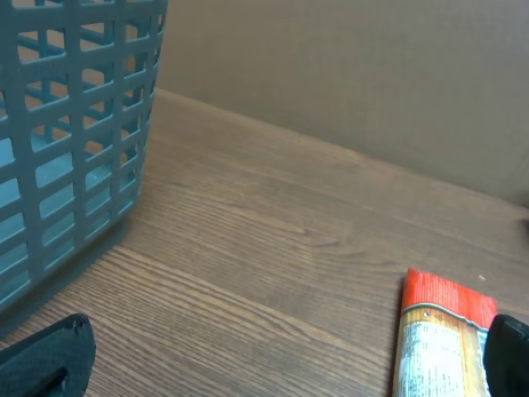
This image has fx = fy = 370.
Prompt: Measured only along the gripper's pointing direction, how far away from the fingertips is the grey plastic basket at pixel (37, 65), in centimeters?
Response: 11 centimeters

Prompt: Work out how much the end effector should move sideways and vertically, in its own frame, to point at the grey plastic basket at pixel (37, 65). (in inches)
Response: left 4 inches, up 2 inches

